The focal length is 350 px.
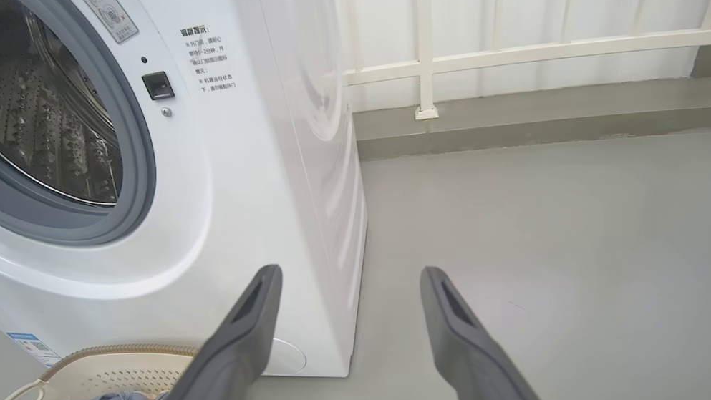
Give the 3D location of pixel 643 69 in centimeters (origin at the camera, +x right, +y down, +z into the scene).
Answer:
(94.0, -42.6, 122.7)

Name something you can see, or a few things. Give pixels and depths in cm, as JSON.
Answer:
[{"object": "white railing", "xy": [528, 48], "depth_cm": 112.2}]

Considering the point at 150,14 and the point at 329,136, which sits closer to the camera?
the point at 150,14

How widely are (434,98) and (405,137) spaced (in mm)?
262

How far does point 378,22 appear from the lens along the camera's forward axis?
3.742ft

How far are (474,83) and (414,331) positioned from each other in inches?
39.11

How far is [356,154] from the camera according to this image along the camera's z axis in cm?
75.5

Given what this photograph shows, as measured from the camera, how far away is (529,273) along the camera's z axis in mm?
670

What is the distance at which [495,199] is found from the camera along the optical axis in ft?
2.916

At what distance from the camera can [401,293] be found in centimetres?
67.2

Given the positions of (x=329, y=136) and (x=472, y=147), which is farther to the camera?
(x=472, y=147)

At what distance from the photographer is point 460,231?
80.6cm

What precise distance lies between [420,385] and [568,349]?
236mm

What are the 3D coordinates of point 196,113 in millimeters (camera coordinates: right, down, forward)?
(-132, -71, 300)

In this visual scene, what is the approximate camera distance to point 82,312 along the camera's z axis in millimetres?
473

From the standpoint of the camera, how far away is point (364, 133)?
117.6 cm

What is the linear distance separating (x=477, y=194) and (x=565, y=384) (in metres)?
0.514
